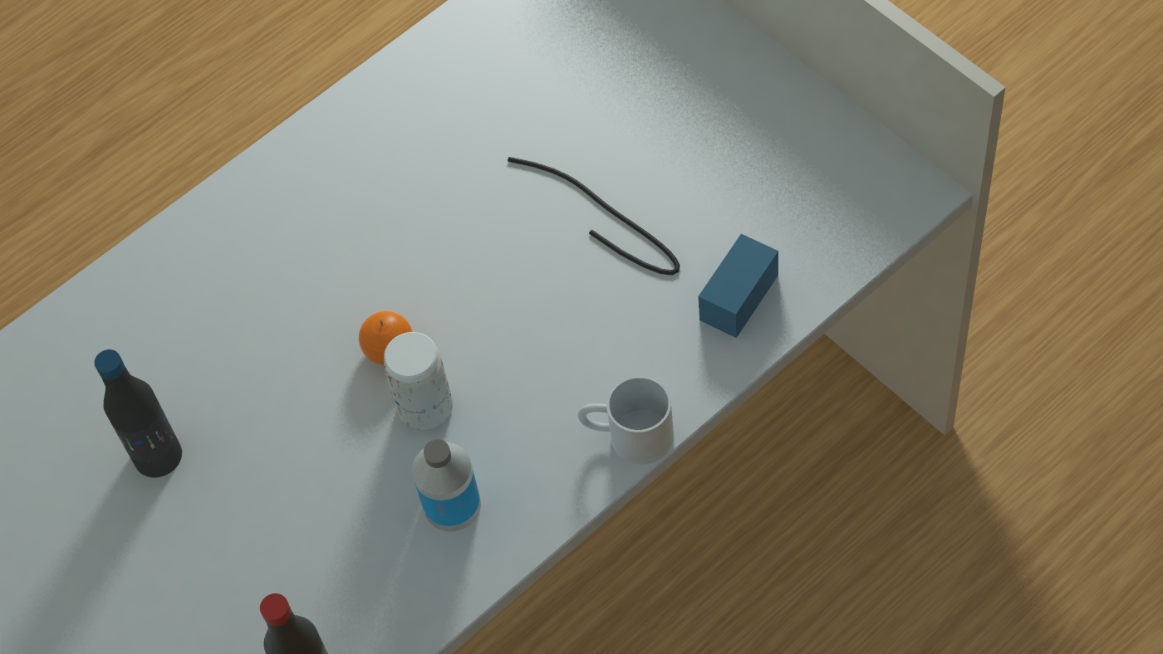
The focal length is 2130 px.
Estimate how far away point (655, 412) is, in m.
2.569
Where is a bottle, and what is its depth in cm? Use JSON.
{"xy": [446, 485], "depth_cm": 242.7}
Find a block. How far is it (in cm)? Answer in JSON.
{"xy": [738, 285], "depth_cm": 259.2}
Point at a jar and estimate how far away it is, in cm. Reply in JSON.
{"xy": [418, 381], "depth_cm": 248.6}
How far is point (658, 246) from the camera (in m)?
2.693
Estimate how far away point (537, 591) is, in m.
3.157
